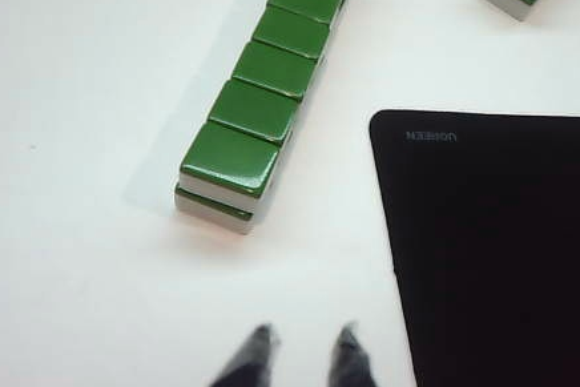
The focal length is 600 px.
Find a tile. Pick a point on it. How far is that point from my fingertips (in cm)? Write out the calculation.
Where the fingertips would meet: at (302, 354), depth ≈ 9.5 cm
Tile: at (262, 113), depth ≈ 33.3 cm
Forward = object depth - fingertip depth = 33.3 - 9.5 = 23.8 cm
Right of the fingertips ≈ -4.5 cm
Down from the fingertips ≈ -3.7 cm
Distance = √(forward² + right² + down²) = √(23.8² + (-4.5)² + (-3.7)²) = 24.5 cm
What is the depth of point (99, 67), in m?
0.38
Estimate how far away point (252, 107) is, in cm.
33.5
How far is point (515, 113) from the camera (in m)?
0.44
